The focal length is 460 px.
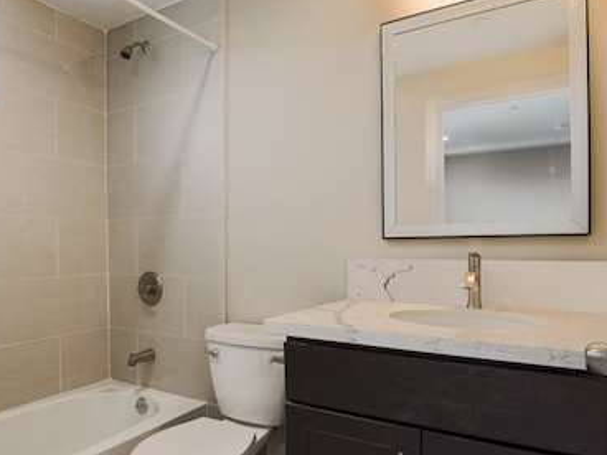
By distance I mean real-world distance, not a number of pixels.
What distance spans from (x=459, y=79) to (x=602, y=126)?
491 mm

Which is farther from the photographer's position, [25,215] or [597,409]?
[25,215]

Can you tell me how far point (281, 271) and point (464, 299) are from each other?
80 cm

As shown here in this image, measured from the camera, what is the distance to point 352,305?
1665 millimetres

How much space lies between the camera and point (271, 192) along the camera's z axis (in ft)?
6.91

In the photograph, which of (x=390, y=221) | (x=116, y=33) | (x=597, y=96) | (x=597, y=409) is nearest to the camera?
(x=597, y=409)

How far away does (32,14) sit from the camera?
7.59 ft

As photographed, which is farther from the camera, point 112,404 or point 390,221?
point 112,404

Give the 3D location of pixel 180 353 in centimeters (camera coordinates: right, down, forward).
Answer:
(-63, 65, 233)

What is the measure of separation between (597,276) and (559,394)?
572mm

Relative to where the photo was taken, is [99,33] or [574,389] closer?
[574,389]

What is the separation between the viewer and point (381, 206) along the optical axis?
6.03 feet

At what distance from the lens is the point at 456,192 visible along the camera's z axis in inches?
66.8

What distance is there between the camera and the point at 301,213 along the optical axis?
2.03 m

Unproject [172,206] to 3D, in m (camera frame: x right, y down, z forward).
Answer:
(-0.68, -0.10, 2.38)

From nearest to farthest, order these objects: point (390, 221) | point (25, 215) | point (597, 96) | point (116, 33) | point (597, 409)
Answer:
1. point (597, 409)
2. point (597, 96)
3. point (390, 221)
4. point (25, 215)
5. point (116, 33)

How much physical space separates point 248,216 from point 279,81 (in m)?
0.62

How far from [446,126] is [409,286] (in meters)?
0.60

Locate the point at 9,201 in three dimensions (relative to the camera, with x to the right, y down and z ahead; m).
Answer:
(-1.39, -0.12, 2.18)

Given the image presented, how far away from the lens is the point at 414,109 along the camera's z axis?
1.79 metres

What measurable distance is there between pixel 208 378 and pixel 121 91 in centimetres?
164

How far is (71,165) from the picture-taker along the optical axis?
2.47 meters

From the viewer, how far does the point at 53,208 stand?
2.37 meters
